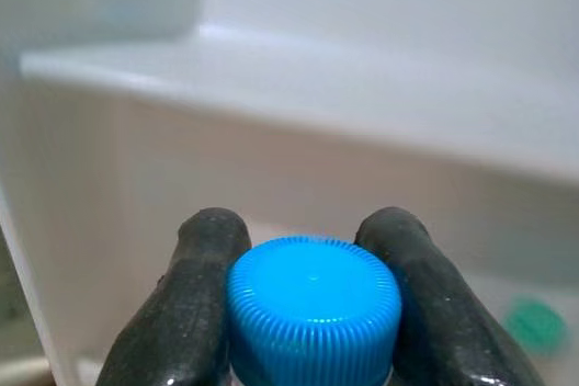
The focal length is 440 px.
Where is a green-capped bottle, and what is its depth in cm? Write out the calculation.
Pixel: (536, 327)
Endpoints: (512, 302), (559, 350)
Apparent span = sqrt((559 - 512)^2 + (350 - 302)^2) = 67 px
Physical span ≈ 3.5 cm
Distance = focal length * physical span / apparent span = 440 * 3.5 / 67 = 23.0 cm
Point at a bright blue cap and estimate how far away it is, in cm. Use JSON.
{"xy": [314, 320], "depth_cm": 6.4}
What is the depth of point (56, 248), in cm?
24.2
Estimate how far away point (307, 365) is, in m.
0.06
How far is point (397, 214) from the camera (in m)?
0.10
